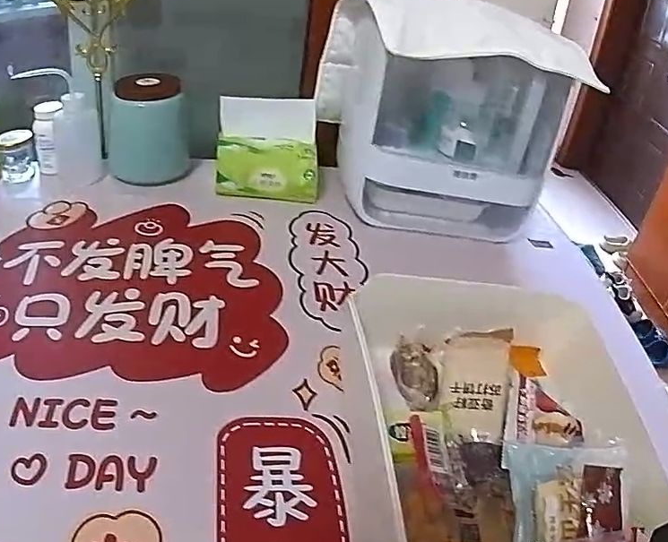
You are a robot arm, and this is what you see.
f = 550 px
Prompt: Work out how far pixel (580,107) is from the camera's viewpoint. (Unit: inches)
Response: I'd estimate 119.7 in.

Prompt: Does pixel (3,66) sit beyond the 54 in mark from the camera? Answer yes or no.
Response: no

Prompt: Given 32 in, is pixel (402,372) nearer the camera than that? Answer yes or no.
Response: yes

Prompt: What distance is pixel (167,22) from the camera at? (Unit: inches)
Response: Estimated at 27.6 in.

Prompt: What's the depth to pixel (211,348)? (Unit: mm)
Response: Around 493 mm.

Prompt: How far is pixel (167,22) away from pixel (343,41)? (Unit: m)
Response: They're about 0.244 m apart.

